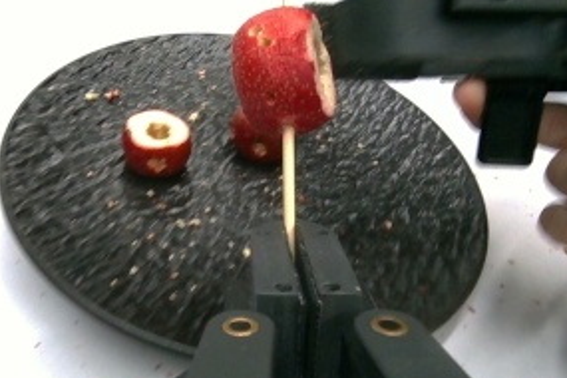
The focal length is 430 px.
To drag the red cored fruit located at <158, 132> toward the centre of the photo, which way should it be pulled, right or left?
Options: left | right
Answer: right
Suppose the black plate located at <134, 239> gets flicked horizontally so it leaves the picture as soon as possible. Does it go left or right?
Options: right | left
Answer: left
